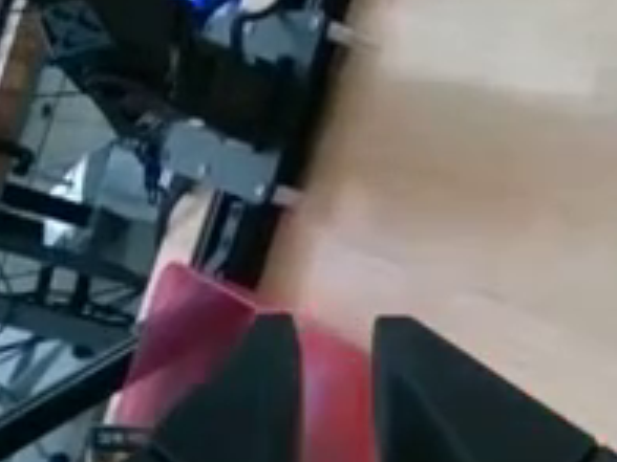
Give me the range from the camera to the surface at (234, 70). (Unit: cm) 63.1 cm
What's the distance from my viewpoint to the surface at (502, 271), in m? 0.451 m
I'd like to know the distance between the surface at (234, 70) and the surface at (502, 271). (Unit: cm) 25.2 cm
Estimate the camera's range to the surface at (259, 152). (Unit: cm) 64.6 cm
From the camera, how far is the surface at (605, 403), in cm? 37.9 cm
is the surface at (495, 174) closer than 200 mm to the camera Nope
